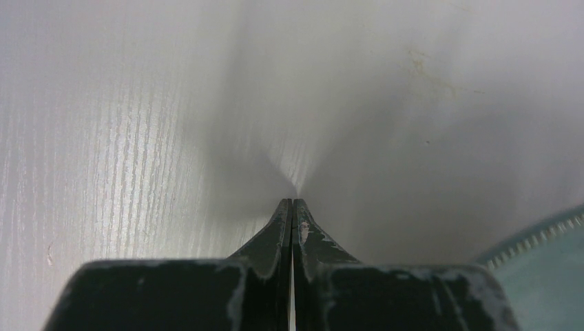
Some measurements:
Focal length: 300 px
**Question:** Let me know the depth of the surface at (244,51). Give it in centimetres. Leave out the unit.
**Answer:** 12.5

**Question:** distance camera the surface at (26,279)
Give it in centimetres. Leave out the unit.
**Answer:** 12.8

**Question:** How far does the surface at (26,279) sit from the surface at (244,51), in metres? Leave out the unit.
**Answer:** 0.136

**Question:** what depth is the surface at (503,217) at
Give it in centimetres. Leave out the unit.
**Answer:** 19.3

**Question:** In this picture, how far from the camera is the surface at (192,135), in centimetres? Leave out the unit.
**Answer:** 12.9

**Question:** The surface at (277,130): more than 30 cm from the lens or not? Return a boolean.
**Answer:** false

